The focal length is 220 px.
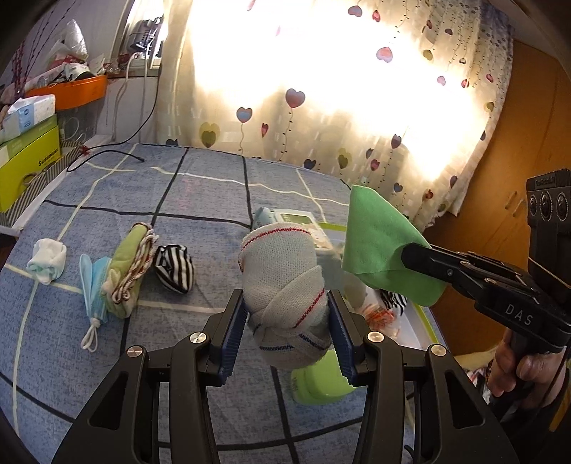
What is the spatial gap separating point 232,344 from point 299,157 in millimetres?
707

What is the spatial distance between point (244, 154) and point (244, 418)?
24.82 inches

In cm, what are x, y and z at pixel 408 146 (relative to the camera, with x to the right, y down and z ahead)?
(54.3, -40.6, 77.9)

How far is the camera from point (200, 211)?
0.35 meters

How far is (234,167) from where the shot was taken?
523 millimetres

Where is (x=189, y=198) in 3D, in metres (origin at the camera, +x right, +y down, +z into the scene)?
(-0.173, -0.075, 0.374)

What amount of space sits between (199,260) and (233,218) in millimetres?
105

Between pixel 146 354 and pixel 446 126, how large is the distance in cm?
110.9

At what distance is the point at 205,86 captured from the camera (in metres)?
0.47

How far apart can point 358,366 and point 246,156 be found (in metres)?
0.64

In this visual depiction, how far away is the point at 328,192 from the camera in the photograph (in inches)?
23.53

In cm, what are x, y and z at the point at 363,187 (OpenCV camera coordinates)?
(5.5, -3.6, 14.3)

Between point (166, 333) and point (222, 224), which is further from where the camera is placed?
point (222, 224)

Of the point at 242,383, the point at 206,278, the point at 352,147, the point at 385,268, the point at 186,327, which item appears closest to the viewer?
the point at 385,268

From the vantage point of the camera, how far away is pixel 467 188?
2.531 feet

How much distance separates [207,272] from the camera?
0.27 meters

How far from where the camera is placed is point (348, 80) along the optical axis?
0.56 m

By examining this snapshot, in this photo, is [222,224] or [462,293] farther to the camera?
[222,224]

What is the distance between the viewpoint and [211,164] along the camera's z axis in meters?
0.50

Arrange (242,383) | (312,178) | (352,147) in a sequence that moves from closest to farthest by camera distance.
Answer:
(242,383) < (312,178) < (352,147)

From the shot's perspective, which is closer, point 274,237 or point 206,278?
point 274,237

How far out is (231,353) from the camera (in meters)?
0.08

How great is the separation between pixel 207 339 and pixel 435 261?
0.463 ft
